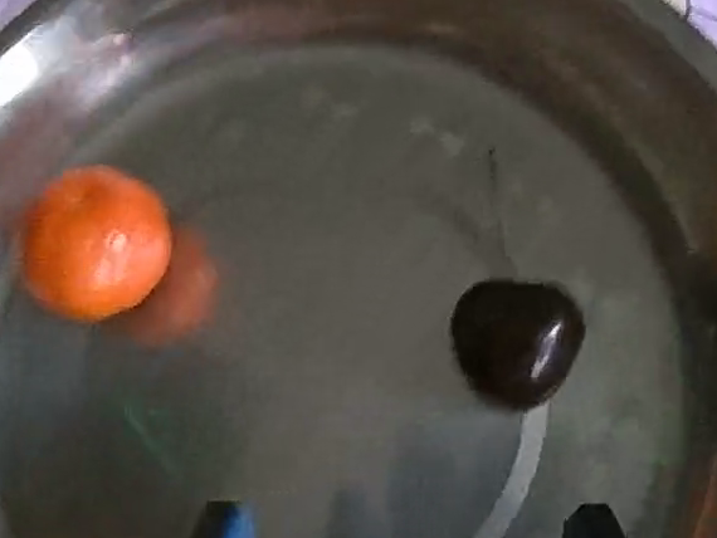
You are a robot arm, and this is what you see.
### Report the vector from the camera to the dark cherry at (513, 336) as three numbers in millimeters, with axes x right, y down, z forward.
(24, 5, 156)

